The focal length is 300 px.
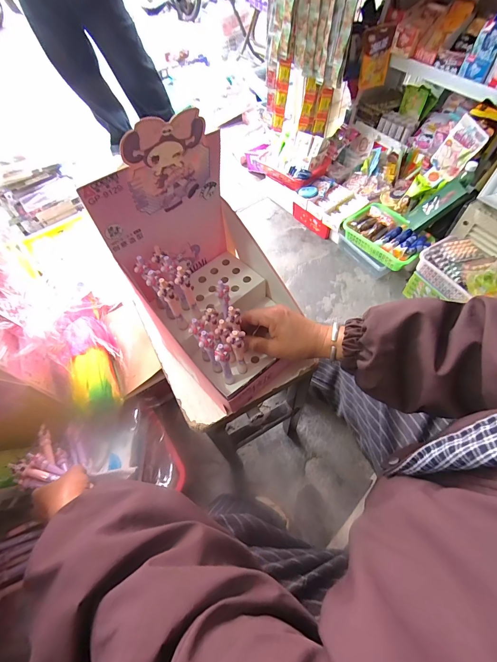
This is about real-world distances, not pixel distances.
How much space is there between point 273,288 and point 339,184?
946 mm

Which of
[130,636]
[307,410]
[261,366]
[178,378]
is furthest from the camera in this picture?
[307,410]

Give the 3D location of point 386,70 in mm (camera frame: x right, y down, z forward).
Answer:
(503, -953, 1110)

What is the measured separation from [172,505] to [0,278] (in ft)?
1.398

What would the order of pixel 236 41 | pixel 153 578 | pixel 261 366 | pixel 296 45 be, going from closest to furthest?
1. pixel 153 578
2. pixel 261 366
3. pixel 296 45
4. pixel 236 41

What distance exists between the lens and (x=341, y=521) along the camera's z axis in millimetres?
744

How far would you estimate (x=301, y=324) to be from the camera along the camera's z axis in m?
0.397

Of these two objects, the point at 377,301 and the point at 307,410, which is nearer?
the point at 307,410

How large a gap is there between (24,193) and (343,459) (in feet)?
5.470

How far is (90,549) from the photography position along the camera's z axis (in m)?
0.245

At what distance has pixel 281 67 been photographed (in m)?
1.064

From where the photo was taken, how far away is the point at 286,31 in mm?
967

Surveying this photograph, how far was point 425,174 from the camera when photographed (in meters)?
1.067

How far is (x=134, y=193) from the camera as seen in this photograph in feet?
1.092

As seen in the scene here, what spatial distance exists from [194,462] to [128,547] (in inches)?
22.97

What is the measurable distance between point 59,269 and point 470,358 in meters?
0.941

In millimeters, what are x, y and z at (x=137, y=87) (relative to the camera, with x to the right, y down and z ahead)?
(-516, -1129, 1405)

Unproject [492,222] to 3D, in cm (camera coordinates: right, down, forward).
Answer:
(71.4, -31.9, 88.8)

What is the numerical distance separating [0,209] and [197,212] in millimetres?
1442

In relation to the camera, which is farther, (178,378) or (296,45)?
(296,45)

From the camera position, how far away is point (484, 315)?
0.328 meters

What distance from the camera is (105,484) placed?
1.080 ft

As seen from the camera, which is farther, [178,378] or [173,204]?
[178,378]
